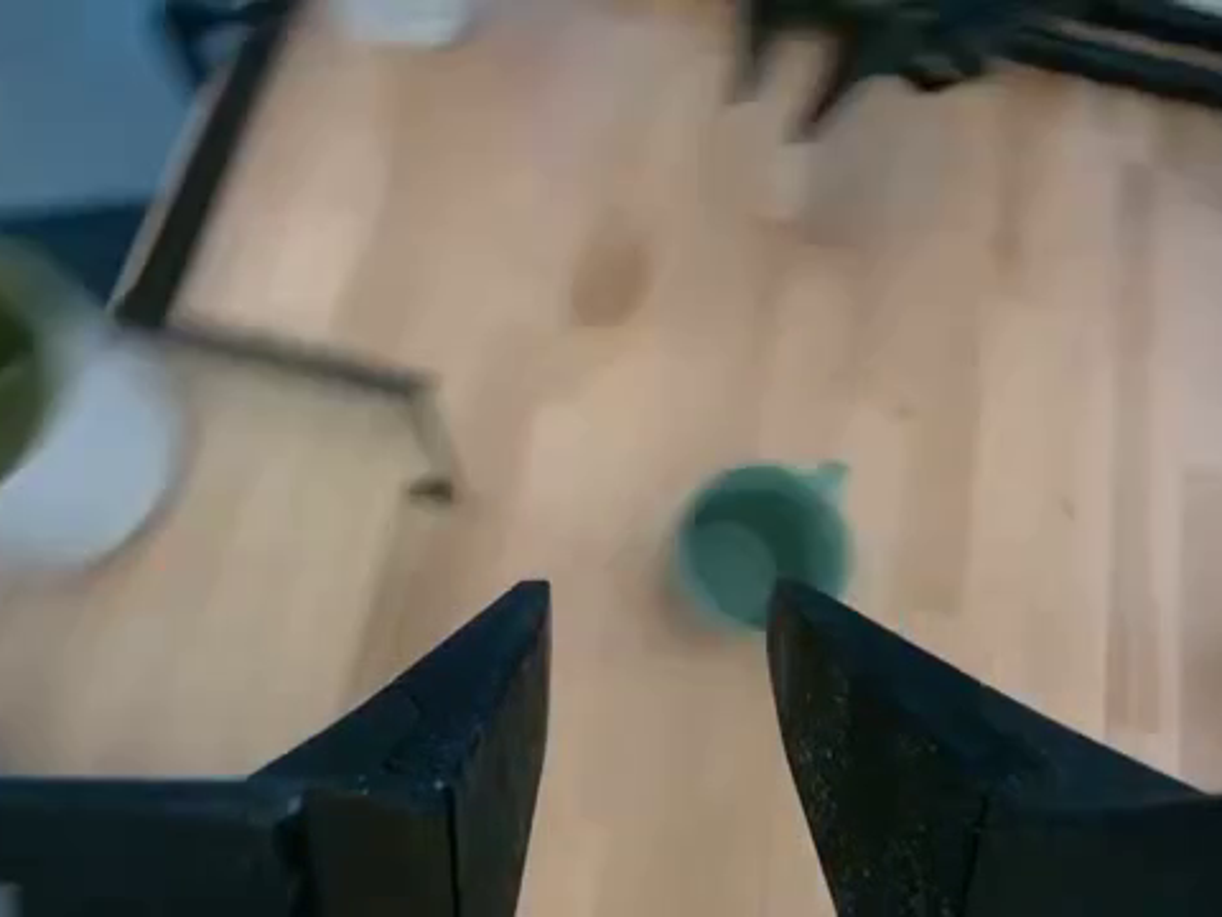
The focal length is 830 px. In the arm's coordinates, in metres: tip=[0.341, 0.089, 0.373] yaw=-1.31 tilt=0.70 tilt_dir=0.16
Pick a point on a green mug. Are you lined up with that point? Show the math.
Green mug: pixel (759, 541)
Spot straight below the gripper: (544, 730)
Error right in the picture ~ 0.131 m
Error up in the picture ~ 0.111 m
Picture right, in the arm's axes = (cos(yaw), sin(yaw)) = (cos(-1.31), sin(-1.31)) = (0.258, -0.966)
Picture up, in the arm's axes = (-sin(yaw), cos(yaw)) = (0.966, 0.258)
Move = error right * picture right + error up * picture up = 0.131 * (0.258, -0.966) + 0.111 * (0.966, 0.258) = (0.141, -0.098) m
New position = tip + move = (0.341, 0.089) + (0.141, -0.098) = (0.482, -0.009) m
Length of the move = sqrt(0.141**2 + (-0.098)**2) = 0.172 m
Lined up (within 0.02 m)? 0.172 >= 0.02, so no
